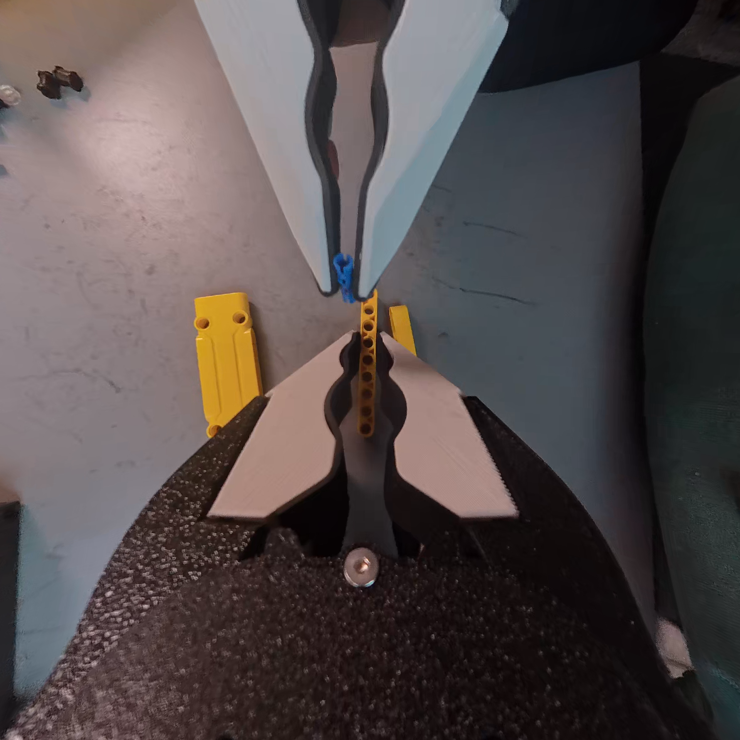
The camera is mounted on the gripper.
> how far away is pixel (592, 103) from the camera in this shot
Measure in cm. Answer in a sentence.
I'd say 18.3 centimetres.
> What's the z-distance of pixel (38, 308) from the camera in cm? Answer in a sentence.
I'd estimate 13.9 centimetres.
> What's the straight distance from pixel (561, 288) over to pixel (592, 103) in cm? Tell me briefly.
About 11.7 centimetres, straight-line.
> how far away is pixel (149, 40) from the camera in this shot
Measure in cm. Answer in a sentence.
The camera is 15.9 centimetres from pixel (149, 40).
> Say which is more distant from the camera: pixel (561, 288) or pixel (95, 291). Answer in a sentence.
Pixel (561, 288) is further.
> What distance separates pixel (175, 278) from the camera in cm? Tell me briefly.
14.8 centimetres, roughly.
